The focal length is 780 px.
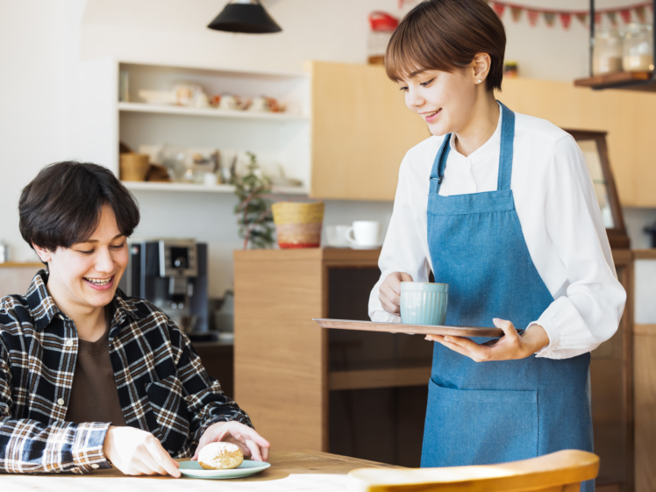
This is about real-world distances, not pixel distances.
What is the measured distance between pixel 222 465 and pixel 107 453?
172 mm

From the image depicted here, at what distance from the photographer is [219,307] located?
4.04 meters

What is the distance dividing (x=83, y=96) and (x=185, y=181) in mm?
648

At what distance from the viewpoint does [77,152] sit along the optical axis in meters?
3.90

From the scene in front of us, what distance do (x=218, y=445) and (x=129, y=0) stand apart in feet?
10.6

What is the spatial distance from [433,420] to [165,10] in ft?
10.4

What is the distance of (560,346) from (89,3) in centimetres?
328

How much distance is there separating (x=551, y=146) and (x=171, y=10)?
3156 millimetres

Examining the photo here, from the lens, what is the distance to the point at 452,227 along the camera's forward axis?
1.42 metres

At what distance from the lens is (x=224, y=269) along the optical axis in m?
4.14

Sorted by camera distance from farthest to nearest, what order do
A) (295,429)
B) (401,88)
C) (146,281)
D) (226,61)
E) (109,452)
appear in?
(226,61) → (146,281) → (295,429) → (401,88) → (109,452)

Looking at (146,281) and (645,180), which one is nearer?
(146,281)

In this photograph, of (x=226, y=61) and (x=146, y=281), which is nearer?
(x=146, y=281)

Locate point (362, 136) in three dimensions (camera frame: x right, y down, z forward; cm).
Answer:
(18, -57, 406)

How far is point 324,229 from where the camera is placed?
169 inches

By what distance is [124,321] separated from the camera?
4.97ft

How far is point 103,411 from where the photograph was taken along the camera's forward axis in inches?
57.1

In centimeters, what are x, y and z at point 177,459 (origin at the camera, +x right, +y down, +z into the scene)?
(-25, 35, 129)

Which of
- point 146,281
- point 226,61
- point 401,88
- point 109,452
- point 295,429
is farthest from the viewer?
point 226,61

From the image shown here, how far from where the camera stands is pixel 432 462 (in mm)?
1472

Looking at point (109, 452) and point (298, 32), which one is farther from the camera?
point (298, 32)

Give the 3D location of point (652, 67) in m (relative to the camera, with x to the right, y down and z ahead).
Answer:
(1.09, -0.60, 2.62)

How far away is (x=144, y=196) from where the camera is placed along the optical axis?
13.2 ft
